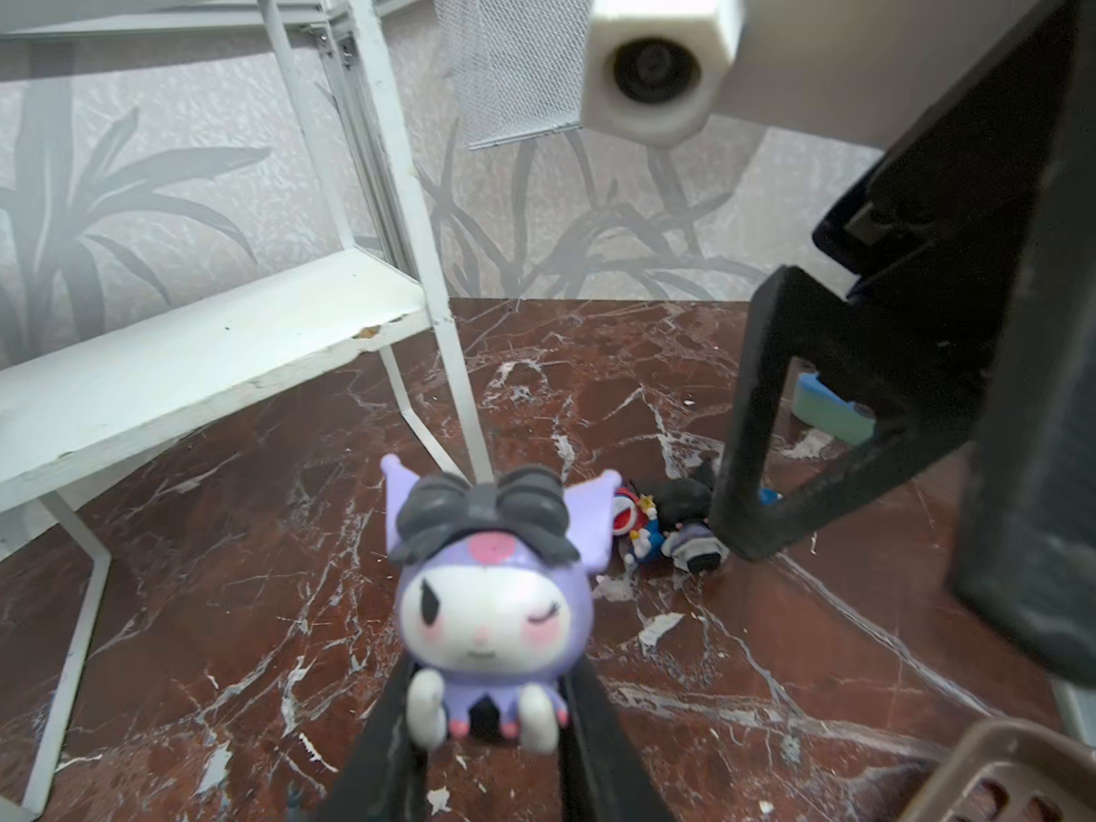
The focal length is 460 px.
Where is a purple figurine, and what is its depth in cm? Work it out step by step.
Pixel: (499, 549)
Edge pixels: (396, 601), (592, 616)
Size in pixels = sqrt((592 - 396)^2 + (616 - 601)^2) = 197 px
Physical size ≈ 3.3 cm
Distance = focal length * physical size / size in pixels = 460 * 3.3 / 197 = 7.7 cm
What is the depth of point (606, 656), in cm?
24.3
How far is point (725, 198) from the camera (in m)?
0.544
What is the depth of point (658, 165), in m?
0.561
